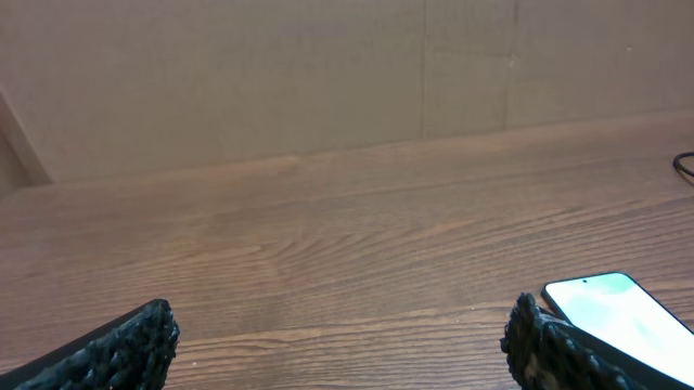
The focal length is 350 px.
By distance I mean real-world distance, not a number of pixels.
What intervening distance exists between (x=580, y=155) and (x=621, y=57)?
20.6 cm

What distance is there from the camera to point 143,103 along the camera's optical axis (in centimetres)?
55.1

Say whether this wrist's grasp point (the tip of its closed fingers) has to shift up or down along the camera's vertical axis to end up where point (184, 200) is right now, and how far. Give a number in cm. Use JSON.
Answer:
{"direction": "up", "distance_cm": 2.6}

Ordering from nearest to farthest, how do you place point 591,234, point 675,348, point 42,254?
point 675,348 < point 591,234 < point 42,254

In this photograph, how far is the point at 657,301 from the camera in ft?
0.893

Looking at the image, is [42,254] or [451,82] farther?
[451,82]

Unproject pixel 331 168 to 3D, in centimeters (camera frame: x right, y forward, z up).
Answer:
(-2.6, 55.6, 4.3)

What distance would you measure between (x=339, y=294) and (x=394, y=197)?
176mm

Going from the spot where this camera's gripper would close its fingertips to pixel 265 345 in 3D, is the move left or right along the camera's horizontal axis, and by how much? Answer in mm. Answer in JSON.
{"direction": "left", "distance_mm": 67}

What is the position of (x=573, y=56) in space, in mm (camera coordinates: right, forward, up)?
(362, 561, 223)

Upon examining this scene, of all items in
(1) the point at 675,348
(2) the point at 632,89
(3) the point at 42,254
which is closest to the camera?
(1) the point at 675,348

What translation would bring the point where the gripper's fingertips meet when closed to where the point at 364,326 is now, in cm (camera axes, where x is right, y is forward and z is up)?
(1.5, 19.8, -7.6)

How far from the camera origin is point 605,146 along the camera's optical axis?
1.716ft

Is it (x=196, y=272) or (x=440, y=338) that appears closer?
(x=440, y=338)

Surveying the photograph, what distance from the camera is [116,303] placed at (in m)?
0.348

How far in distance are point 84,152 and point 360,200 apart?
1.572 ft

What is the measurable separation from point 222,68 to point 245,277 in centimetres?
33.9

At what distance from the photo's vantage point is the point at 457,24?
20.75 inches

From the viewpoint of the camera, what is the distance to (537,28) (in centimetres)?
53.7

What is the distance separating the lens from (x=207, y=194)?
20.76 inches

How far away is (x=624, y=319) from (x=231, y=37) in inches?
22.03

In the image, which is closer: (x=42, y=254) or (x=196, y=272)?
(x=196, y=272)

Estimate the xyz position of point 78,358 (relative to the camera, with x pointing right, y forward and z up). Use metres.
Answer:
(-0.049, 0.063, -0.029)

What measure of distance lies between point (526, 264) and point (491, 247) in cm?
3.7

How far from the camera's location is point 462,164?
1.718 feet

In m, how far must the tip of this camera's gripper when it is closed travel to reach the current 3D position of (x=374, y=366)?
0.193

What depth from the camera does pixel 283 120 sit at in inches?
22.80
